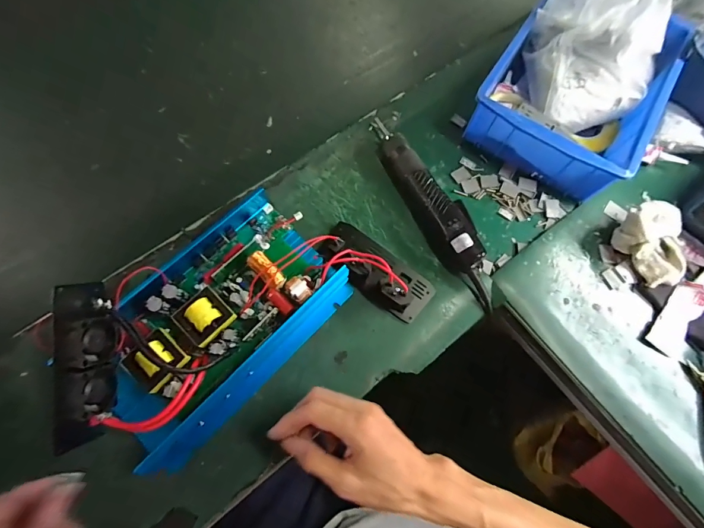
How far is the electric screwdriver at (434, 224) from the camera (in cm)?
46.5
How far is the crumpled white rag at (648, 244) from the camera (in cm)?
44.1
